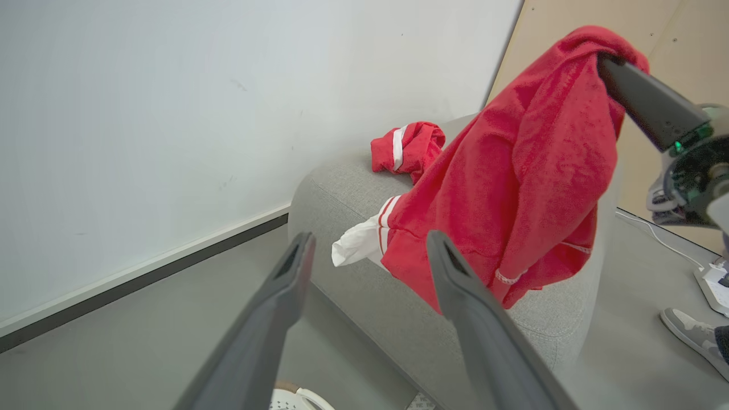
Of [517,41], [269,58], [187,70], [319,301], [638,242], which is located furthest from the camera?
[517,41]

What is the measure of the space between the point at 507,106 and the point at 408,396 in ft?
1.930

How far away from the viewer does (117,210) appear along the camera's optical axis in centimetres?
54.2

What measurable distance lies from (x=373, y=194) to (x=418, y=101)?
0.781 m

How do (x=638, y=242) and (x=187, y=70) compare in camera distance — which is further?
(x=638, y=242)

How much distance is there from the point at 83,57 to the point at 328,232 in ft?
1.549

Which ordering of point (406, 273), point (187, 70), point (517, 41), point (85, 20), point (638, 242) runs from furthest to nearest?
point (517, 41) → point (638, 242) → point (187, 70) → point (85, 20) → point (406, 273)

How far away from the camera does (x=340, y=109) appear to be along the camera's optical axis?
2.763 ft

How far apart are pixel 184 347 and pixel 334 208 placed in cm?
43.8

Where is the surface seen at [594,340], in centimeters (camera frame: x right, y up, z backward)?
(62.3, -33.7, -73.1)

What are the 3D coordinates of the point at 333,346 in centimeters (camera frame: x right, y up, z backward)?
(-7.2, -29.2, -62.3)

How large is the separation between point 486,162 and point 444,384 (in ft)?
1.313

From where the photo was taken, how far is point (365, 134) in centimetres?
98.9

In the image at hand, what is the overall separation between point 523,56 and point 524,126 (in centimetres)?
149.0

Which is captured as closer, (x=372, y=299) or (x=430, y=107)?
(x=372, y=299)

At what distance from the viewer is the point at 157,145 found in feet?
1.765

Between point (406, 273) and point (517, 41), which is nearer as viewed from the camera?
point (406, 273)

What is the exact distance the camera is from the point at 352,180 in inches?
20.93

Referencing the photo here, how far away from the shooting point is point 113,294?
60.8cm

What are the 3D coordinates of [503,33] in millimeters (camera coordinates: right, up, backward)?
(689, 920, -1357)

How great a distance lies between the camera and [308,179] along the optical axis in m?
0.557

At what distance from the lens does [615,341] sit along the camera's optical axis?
2.419 ft

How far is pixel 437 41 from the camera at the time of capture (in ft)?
3.315
